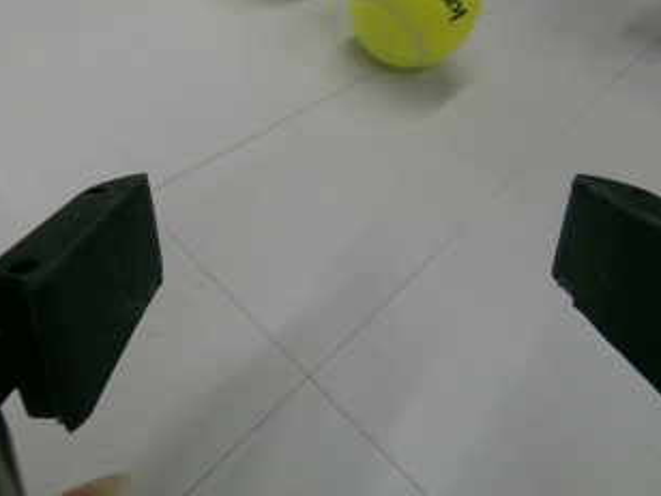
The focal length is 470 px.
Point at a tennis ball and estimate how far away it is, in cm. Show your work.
Pixel: (413, 16)
Opposite edges: (353, 24), (473, 24)
Apparent span = 473 - 353 = 120 px
Actual span ≈ 5.8 cm
Distance = focal length × actual span / apparent span = 470 × 5.8 / 120 = 22.7 cm
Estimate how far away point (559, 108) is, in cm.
26.0
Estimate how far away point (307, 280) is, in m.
0.164
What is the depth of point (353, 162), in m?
0.204
